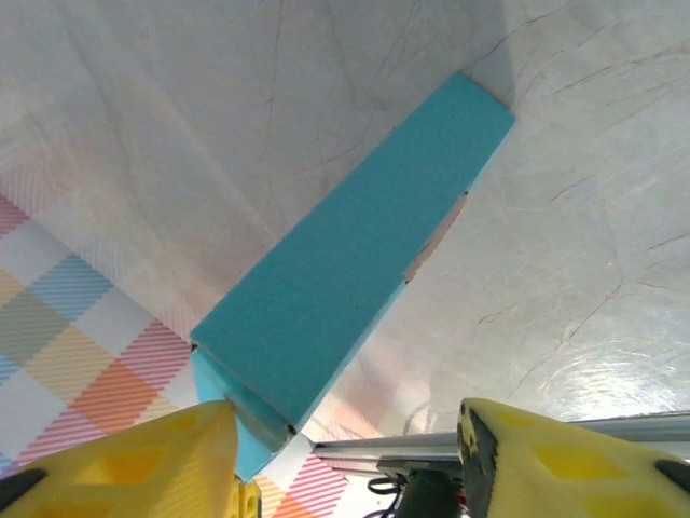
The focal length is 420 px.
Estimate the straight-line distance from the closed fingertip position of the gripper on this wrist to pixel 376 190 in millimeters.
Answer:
62

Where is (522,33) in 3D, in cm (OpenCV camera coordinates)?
(5.7, -7.1, 13.2)

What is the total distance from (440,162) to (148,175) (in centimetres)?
27.6

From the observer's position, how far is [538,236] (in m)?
0.18

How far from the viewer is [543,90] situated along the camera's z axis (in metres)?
0.14

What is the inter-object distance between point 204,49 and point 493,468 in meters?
0.22

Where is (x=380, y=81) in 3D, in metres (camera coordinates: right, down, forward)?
(0.016, -0.072, 0.170)

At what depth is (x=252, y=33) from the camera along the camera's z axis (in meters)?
0.19

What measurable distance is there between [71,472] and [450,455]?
403 millimetres

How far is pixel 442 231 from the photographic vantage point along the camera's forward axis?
4.85 inches

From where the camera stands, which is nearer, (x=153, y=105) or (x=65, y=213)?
(x=153, y=105)

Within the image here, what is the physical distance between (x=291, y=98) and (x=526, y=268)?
0.446ft

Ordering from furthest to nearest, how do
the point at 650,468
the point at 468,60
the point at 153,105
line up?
the point at 153,105 > the point at 468,60 > the point at 650,468

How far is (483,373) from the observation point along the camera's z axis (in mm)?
276

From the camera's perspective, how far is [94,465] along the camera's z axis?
0.07 meters

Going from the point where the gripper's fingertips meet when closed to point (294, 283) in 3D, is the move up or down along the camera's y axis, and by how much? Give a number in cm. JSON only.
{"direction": "up", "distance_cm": 3.0}

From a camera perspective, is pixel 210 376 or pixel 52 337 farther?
pixel 52 337

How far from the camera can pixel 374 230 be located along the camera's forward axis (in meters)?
0.11

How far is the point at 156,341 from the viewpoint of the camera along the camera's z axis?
694mm

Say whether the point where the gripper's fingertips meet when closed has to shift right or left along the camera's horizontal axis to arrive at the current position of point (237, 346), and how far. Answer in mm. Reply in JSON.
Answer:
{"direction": "left", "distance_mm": 24}

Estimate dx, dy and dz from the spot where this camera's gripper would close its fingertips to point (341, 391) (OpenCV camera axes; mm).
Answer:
(0, 101, 347)

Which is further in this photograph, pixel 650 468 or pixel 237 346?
pixel 237 346

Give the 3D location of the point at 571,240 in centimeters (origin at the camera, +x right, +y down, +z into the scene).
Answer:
(9.5, -0.8, 17.3)

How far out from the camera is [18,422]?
0.58 metres

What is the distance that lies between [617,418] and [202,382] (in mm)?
240

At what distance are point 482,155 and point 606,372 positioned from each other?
15.1 centimetres

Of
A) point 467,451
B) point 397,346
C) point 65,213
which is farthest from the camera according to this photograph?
point 65,213
